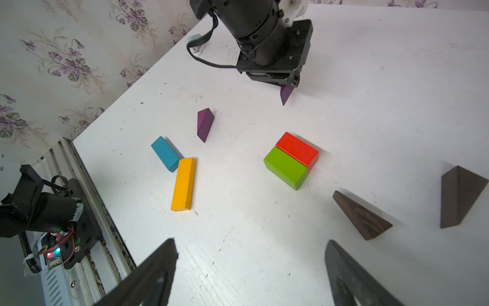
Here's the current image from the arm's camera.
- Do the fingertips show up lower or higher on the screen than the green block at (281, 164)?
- In the shot, the fingertips appear lower than the green block at (281, 164).
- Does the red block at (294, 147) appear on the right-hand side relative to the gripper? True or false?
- true
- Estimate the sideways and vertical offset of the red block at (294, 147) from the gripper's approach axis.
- You'd move 7.3cm to the right and 2.4cm down.
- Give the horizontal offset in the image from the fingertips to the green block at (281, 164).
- I'd say 5.1cm to the right.
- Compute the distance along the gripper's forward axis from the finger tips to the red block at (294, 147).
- Looks like 17.8cm.
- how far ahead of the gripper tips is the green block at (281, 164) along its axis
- That'd be 16.1cm.
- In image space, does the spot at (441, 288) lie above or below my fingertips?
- The spot at (441, 288) appears below the fingertips in the shot.
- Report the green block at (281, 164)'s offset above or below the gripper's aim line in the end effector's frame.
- It's 4.3cm down.
